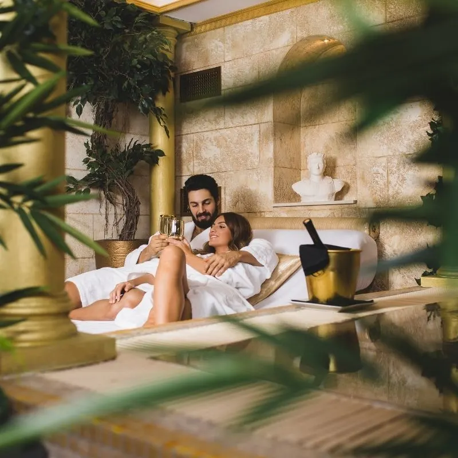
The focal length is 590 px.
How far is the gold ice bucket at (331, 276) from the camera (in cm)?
169.1
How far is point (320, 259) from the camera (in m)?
1.698
